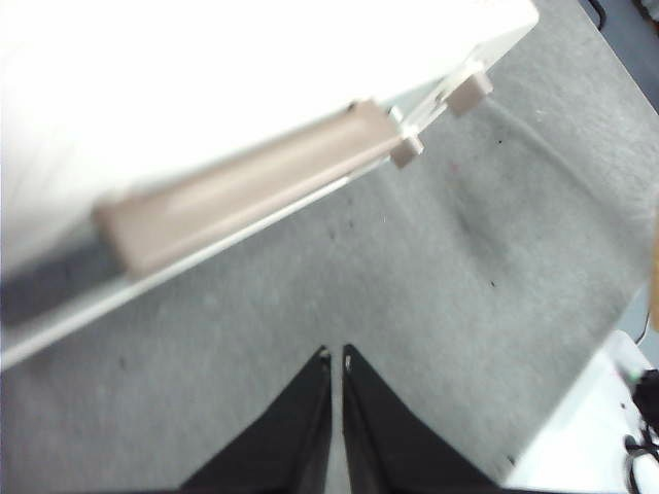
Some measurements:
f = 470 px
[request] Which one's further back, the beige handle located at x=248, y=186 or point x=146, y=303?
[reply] point x=146, y=303
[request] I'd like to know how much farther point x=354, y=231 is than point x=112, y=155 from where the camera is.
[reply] 283 millimetres
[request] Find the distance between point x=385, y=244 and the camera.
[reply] 439 millimetres
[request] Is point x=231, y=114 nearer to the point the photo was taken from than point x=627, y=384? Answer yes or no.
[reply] yes
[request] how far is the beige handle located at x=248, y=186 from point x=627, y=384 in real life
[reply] 512 millimetres
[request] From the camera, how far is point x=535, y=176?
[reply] 572 millimetres
